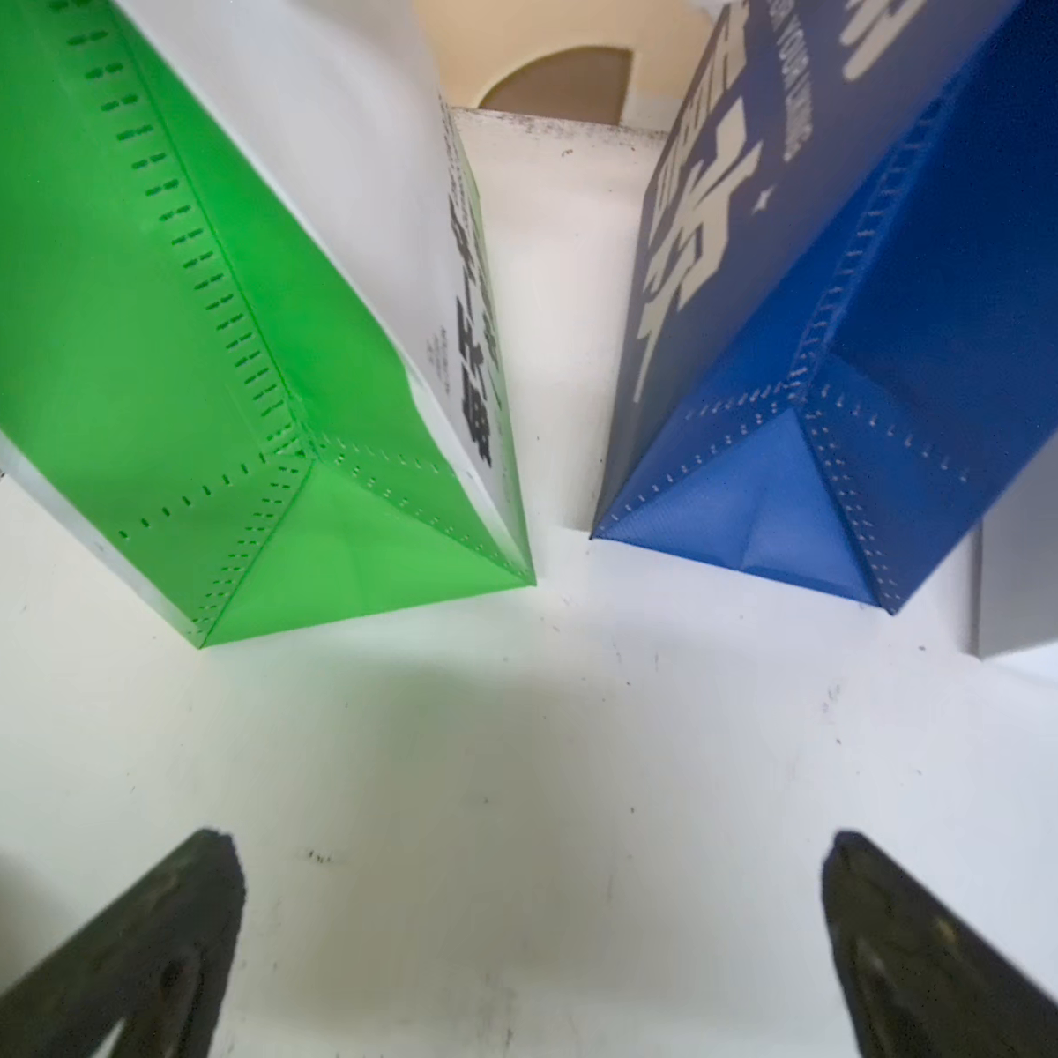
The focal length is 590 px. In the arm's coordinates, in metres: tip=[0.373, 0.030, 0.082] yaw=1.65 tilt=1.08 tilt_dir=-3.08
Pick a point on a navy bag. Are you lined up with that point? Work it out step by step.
Navy bag: pixel (898, 134)
Spot straight below the gripper: (521, 901)
Error right in the picture ≈ 0.061 m
Error up in the picture ≈ 0.094 m
Picture right, in the arm's axes = (cos(yaw), sin(yaw)) = (cos(1.65), sin(1.65)) = (-0.079, 0.997)
Picture up, in the arm's axes = (-sin(yaw), cos(yaw)) = (-0.997, -0.079)
Move = error right × picture right + error up × picture up = 0.061 × (-0.079, 0.997) + 0.094 × (-0.997, -0.079) = (-0.099, 0.053) m
Target = tip + move = (0.373, 0.030) + (-0.099, 0.053) = (0.274, 0.083) m
Distance to move = √((-0.099)² + 0.053²) = 0.112 m
Lined up (within 0.02 m)? 0.112 ≥ 0.02, so no
